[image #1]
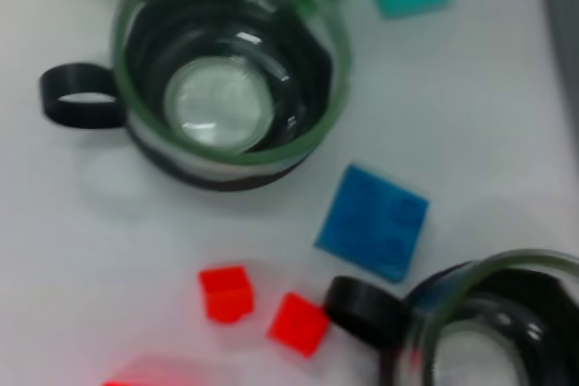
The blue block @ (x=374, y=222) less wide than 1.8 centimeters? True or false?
false
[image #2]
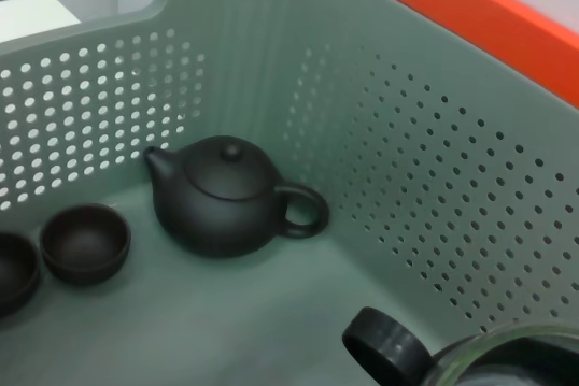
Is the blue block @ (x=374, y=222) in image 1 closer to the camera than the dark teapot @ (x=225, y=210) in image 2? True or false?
true
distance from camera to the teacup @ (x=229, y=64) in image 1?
24.6 centimeters
